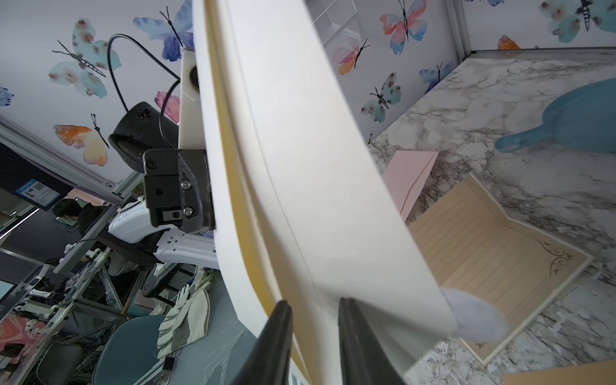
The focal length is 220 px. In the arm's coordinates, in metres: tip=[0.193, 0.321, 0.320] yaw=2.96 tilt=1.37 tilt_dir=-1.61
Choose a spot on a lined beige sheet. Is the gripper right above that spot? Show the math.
Lined beige sheet: pixel (499, 246)
Where the gripper would land: below the picture
Offset right in the picture ≈ 0.138 m
Offset up in the picture ≈ 0.164 m
Picture right, in the arm's axes = (cos(yaw), sin(yaw)) = (cos(2.96), sin(2.96)) = (-0.984, 0.181)
Picture up, in the arm's axes = (-sin(yaw), cos(yaw)) = (-0.181, -0.984)
Move = offset right × picture right + offset up × picture up = 0.138 × (-0.984, 0.181) + 0.164 × (-0.181, -0.984) = (-0.165, -0.136) m
Goal = tip + move = (0.193, 0.321) + (-0.165, -0.136) = (0.028, 0.185) m
Distance to move = √((-0.165)² + (-0.136)²) = 0.214 m
Lined up (within 0.02 m)? 0.214 ≥ 0.02, so no
